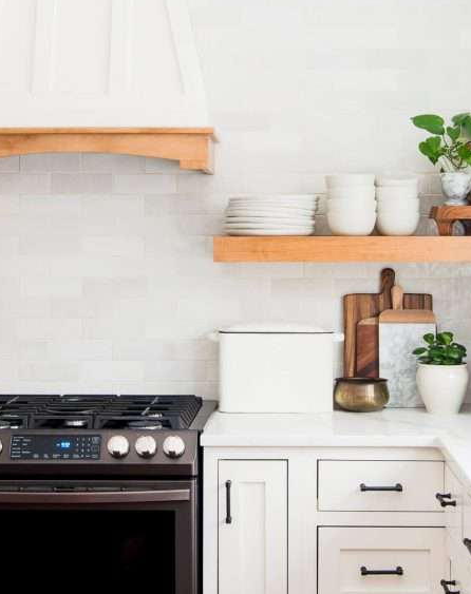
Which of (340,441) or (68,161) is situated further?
(68,161)

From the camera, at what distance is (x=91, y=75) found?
3391 mm

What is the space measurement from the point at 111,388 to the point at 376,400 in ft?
3.00

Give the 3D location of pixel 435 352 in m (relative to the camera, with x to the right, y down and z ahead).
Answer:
(0.65, 0.18, 3.49)

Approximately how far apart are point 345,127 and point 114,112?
0.82m

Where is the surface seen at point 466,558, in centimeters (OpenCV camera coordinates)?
(58, 65, 270)

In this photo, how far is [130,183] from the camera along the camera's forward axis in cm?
372

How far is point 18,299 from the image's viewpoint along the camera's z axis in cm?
375

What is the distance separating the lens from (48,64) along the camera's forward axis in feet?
11.2

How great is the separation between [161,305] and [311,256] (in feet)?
1.94

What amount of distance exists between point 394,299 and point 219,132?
82 cm

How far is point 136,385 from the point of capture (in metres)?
3.74

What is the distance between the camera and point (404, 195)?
345 centimetres

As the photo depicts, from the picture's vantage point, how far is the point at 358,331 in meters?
3.69

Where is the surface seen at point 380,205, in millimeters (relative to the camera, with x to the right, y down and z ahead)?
(465, -294, 3472)

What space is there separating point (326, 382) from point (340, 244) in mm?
443

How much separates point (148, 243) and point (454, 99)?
1.15m

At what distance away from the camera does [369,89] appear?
3684 millimetres

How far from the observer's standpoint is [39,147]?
3.40m

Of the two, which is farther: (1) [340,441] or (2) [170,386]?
(2) [170,386]

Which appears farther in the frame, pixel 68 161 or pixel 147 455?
pixel 68 161
